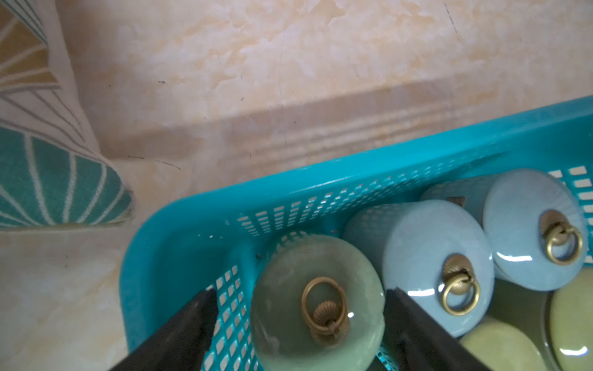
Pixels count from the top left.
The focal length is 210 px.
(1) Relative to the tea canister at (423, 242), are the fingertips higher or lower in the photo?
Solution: lower
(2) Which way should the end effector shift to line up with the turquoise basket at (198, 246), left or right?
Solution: left
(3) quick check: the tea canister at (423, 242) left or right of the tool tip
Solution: right
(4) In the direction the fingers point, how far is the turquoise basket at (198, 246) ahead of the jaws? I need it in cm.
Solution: 3.3cm
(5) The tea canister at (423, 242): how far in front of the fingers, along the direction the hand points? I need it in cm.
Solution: 3.7cm
